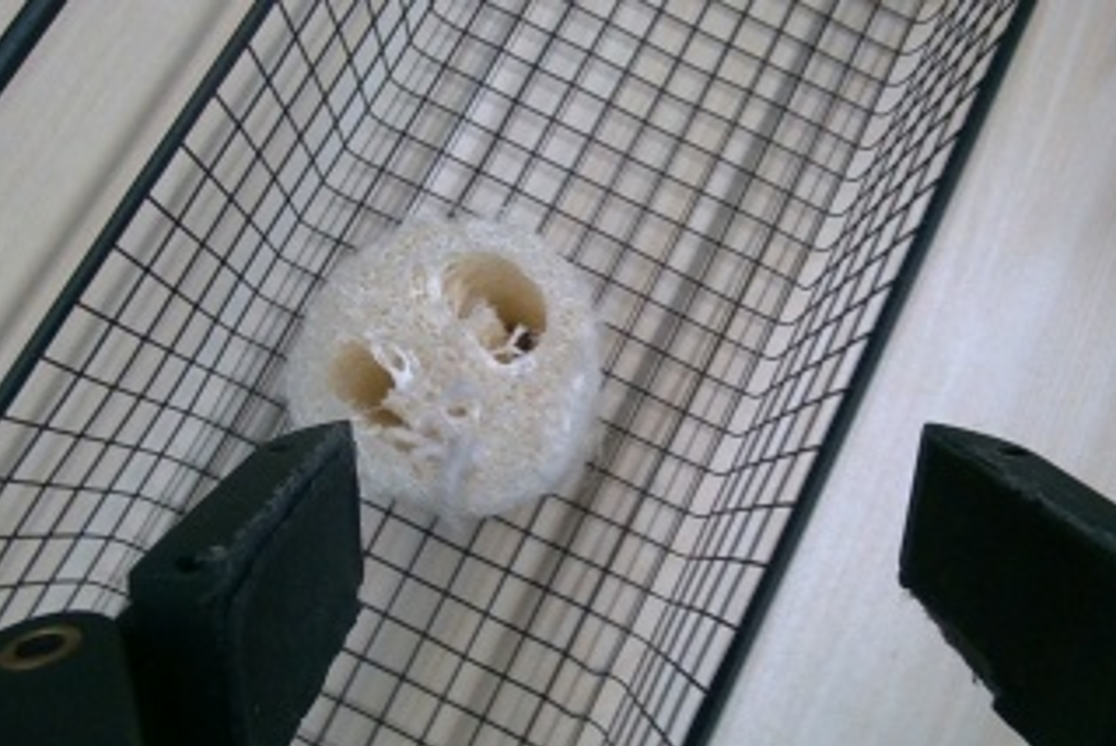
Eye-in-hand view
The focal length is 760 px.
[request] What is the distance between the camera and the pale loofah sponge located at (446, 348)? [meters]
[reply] 0.145 m
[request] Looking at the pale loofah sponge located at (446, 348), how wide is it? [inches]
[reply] 2.4 in
